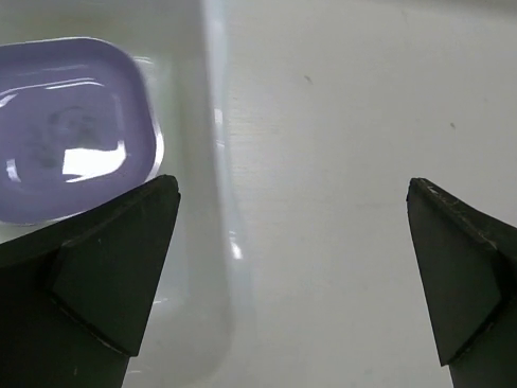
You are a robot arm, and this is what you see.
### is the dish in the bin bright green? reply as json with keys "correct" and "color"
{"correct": false, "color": "purple"}

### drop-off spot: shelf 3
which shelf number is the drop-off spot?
shelf 3

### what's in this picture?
a shiny purple dish sits inside a pale, see-through bin on a whitish surface, with two dark gripper fingers at the bottom corners.

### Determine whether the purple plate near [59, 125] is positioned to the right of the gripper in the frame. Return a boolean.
False

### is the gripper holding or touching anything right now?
it isn't holding anything, the space between its fingers is empty.

